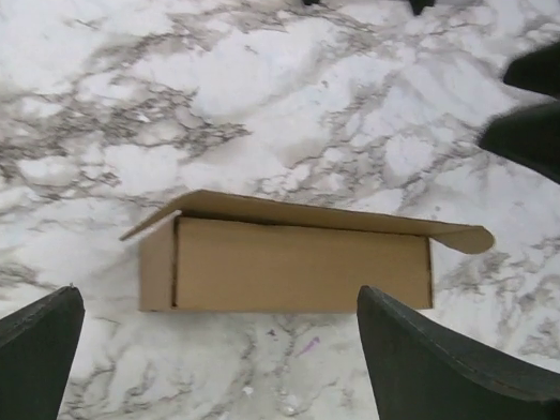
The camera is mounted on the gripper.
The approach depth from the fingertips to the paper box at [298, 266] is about 8 cm.
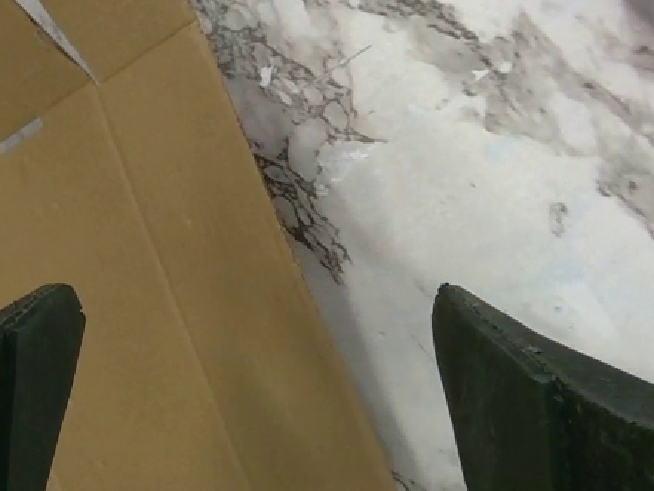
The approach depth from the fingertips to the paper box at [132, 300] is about 5 cm.
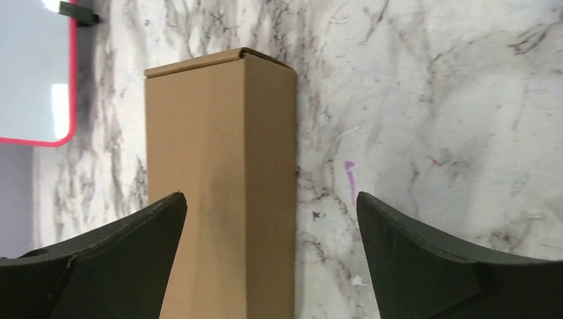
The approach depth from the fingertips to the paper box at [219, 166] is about 2 cm.
